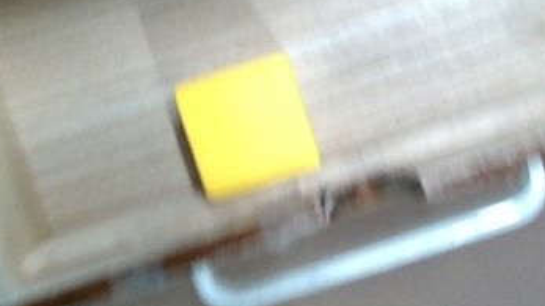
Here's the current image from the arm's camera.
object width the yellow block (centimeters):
5.8
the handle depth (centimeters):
41.7
